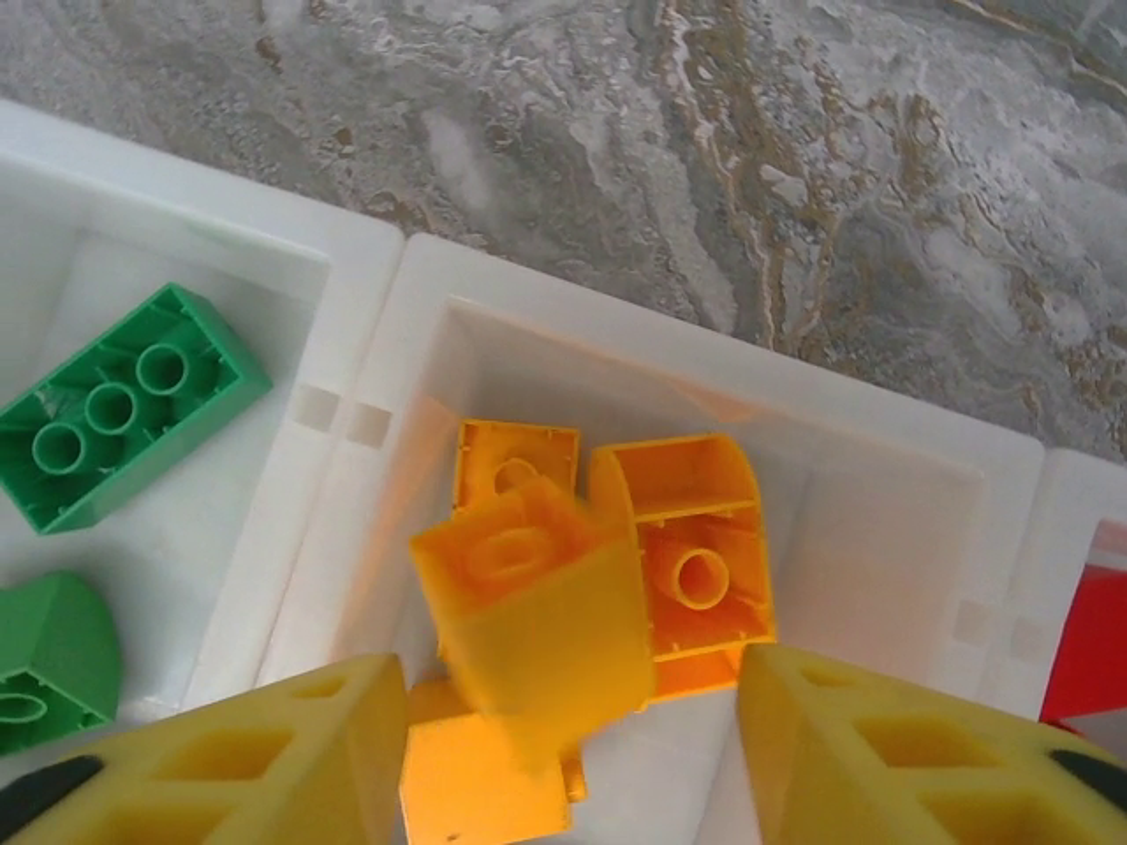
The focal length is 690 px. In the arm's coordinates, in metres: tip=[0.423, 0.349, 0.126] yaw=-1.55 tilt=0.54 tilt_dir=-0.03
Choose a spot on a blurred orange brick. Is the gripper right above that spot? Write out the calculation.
Blurred orange brick: at (529, 599)
Spot straight below the gripper: (567, 635)
Error right in the image ≈ -0.007 m
Error up in the image ≈ 0.007 m
Image right, in the arm's axes = (cos(yaw), sin(yaw)) = (cos(-1.55), sin(-1.55)) = (0.021, -1.000)
Image up, in the arm's axes = (-sin(yaw), cos(yaw)) = (1.000, 0.021)
Move = error right × image right + error up × image up = -0.007 × (0.021, -1.000) + 0.007 × (1.000, 0.021) = (0.007, 0.007) m
Target = tip + move = (0.423, 0.349) + (0.007, 0.007) = (0.430, 0.356) m
Length of the move = √(0.007² + 0.007²) = 0.010 m
Lined up (within 0.02 m)? 0.010 < 0.02, so yes
